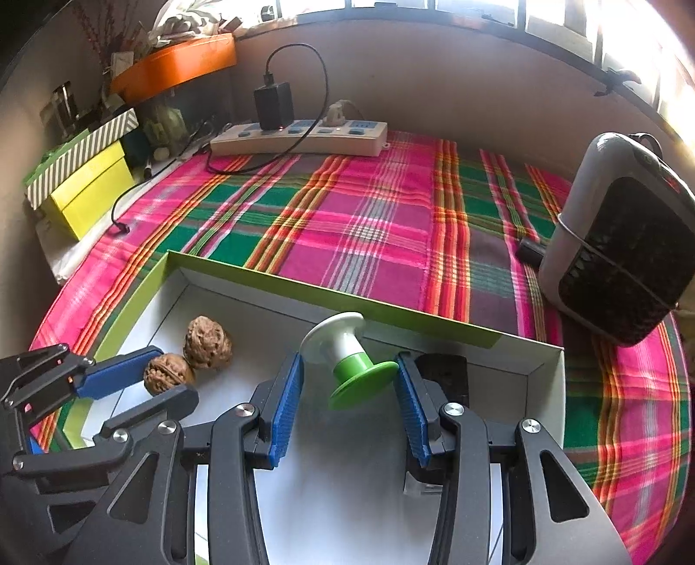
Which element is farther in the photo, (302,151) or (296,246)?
(302,151)

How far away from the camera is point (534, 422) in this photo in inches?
2.47

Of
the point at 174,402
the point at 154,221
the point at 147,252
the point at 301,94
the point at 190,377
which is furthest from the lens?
the point at 301,94

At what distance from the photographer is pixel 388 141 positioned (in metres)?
0.322

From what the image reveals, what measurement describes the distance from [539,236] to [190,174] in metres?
0.433

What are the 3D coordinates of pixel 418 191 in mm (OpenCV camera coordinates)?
(70, -97, 239)

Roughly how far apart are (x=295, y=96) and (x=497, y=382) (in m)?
0.510

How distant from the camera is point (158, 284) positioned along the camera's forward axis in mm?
147

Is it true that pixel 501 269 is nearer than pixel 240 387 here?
No

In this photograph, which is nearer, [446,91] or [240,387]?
[240,387]

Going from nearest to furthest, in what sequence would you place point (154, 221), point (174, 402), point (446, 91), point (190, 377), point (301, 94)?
1. point (174, 402)
2. point (190, 377)
3. point (154, 221)
4. point (446, 91)
5. point (301, 94)

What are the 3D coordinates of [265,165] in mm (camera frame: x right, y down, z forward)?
(-96, -152, 288)

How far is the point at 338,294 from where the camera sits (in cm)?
12.7

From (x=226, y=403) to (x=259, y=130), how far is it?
0.355 m

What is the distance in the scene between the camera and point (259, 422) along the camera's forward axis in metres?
0.075

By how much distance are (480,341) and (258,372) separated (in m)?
0.115

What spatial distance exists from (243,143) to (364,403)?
0.354m

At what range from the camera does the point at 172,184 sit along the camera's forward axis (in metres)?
0.294

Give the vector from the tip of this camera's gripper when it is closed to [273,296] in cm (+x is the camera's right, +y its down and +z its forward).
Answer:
(-4.1, -3.4, 1.7)

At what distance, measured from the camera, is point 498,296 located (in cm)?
16.1

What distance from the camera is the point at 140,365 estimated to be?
11.0 centimetres

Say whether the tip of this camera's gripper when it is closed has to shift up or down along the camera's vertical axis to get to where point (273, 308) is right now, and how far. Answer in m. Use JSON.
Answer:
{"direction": "up", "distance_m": 0.026}

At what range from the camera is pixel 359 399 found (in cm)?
10.7

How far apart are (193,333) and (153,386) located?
1.47 inches

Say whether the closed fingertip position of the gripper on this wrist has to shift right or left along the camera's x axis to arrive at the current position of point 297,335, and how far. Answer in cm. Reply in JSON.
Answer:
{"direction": "left", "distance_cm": 2.8}

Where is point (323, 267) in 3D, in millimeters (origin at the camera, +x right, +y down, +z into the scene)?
(-15, -16, 181)

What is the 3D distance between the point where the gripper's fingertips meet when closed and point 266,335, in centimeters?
5.2
